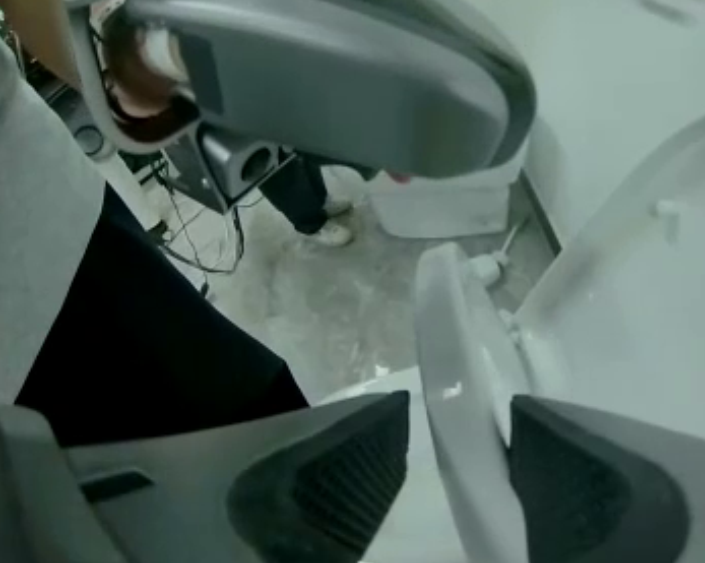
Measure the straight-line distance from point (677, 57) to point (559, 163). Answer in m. Approx. 0.593 meters
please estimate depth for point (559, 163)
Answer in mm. Approx. 812 millimeters
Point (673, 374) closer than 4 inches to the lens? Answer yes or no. No
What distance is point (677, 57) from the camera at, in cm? Approx. 23.8 centimeters
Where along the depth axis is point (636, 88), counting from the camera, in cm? Approx. 36.6 centimeters
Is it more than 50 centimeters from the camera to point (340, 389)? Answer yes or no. Yes
